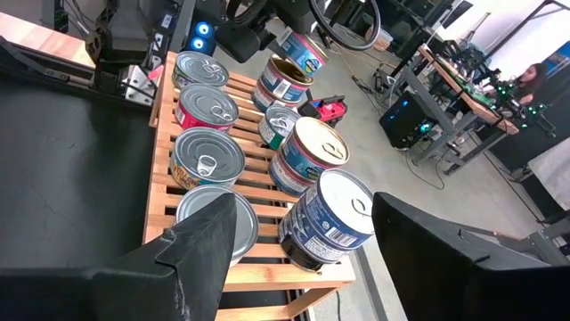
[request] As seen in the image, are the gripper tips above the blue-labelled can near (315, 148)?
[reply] No.
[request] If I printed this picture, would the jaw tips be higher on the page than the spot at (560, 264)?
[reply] Yes.
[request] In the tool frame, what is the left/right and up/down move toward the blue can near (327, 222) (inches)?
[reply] Right 1.3 in, down 4.2 in.
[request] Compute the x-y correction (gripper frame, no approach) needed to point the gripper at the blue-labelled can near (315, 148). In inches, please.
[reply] Right 1.2 in, down 2.5 in.
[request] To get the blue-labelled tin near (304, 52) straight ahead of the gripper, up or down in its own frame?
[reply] Up.
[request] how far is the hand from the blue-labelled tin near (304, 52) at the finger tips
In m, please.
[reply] Approximately 0.381 m.
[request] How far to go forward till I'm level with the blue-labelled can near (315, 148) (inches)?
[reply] Approximately 10.1 in.
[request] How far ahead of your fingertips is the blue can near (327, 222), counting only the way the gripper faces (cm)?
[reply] Approximately 15.5 cm.
